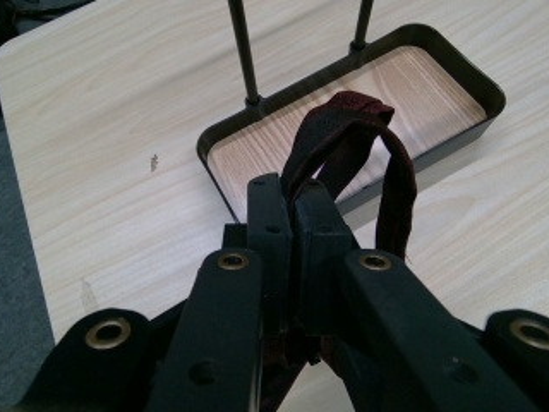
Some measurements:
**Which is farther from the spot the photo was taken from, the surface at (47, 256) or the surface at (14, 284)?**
the surface at (14, 284)

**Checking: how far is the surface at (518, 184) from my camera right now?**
26.0 cm

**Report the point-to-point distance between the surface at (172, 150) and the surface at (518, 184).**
25.4 cm

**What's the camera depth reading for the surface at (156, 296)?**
25.3 cm

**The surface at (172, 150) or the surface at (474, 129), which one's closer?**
the surface at (474, 129)

